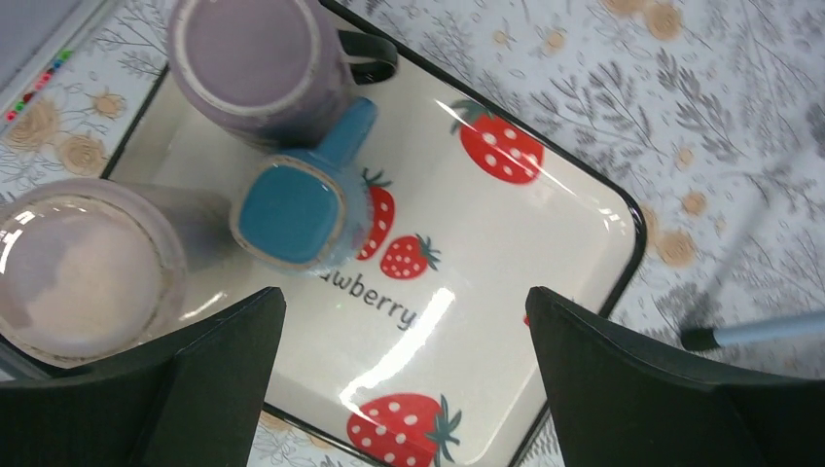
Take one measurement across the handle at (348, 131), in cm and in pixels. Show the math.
Real size ≈ 1.7 cm
Endpoints: (337, 122), (363, 142)
Size in pixels = √((363 - 337)² + (142 - 122)²) = 33 px
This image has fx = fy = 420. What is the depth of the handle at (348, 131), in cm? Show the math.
Depth = focal length · real size / size in pixels = 420 · 1.7 / 33 = 21.6 cm
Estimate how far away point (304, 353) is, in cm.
30.3
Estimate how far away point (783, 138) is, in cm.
33.5
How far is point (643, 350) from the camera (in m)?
0.086
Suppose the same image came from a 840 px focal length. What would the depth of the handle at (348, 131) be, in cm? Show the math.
Depth = focal length · real size / size in pixels = 840 · 1.7 / 33 = 43.3 cm
